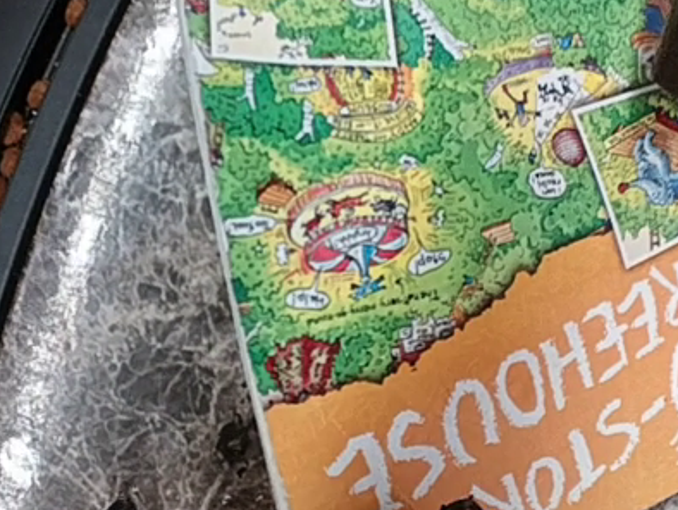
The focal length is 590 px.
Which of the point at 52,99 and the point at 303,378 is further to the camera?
the point at 52,99

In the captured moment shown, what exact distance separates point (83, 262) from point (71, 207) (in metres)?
0.013

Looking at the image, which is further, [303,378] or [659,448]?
[659,448]

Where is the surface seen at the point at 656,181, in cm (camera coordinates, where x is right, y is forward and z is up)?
(7.7, 12.8, 1.7)

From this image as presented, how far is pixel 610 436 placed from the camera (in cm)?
11.9

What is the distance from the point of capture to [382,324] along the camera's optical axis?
0.357 feet

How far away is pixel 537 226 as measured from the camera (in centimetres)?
12.0

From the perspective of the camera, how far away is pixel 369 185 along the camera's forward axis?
11.1cm

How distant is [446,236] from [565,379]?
1.60 inches

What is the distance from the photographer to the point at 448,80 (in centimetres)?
11.8

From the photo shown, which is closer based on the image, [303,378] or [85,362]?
[303,378]

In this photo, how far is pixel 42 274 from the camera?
0.125 metres

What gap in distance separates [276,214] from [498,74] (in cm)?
5.8

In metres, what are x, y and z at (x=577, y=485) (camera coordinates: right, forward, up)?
(0.053, 0.116, -0.050)

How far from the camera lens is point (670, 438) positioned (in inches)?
4.87

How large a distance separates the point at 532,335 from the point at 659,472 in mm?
53

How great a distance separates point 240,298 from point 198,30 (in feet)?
0.170

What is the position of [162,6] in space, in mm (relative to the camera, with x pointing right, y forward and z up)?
(-43, 133, 62)

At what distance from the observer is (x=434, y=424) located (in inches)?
4.26

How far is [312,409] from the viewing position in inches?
4.01

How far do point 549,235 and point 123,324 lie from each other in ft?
0.317
